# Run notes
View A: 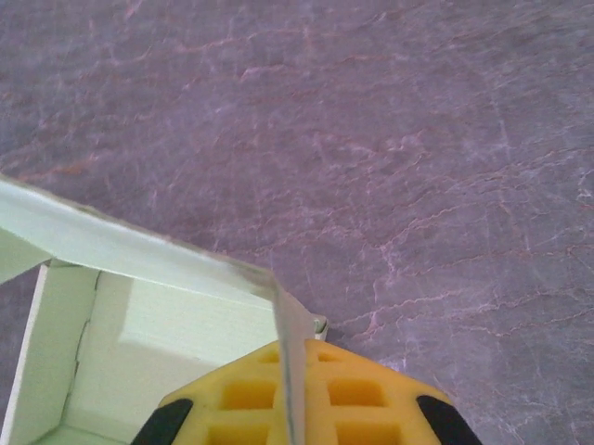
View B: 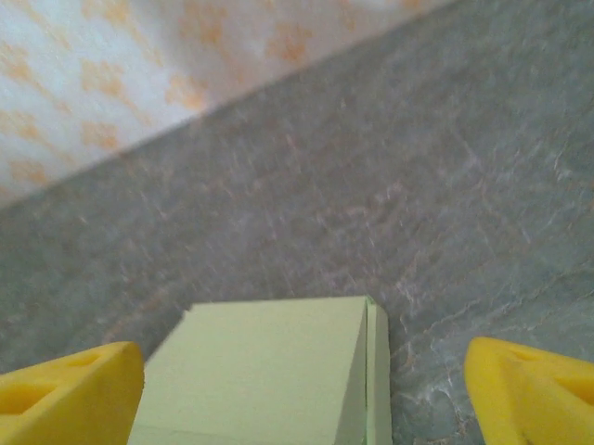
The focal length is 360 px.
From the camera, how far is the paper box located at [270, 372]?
around 7.9 inches

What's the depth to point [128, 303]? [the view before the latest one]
around 9.1 inches

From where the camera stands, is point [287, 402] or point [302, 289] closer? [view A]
point [287, 402]

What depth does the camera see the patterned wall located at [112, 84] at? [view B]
around 17.0 inches

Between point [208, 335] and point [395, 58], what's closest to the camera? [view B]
point [208, 335]

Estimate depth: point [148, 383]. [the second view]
around 8.7 inches

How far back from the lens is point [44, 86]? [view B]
around 16.7 inches

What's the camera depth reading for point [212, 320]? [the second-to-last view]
around 8.8 inches

